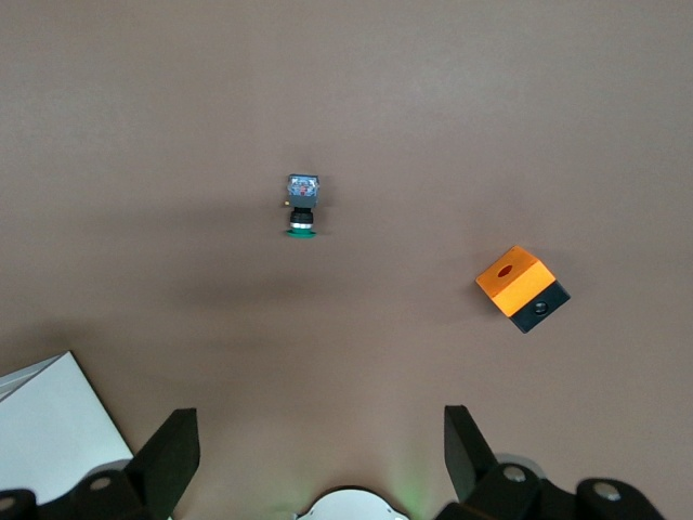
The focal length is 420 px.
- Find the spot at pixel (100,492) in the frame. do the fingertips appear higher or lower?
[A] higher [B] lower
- A
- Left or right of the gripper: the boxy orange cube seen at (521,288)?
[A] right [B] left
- A
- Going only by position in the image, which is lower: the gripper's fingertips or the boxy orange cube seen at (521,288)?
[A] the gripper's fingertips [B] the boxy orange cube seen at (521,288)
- A
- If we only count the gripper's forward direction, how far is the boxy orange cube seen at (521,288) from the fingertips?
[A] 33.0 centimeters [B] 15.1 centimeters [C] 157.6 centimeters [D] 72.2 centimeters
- A
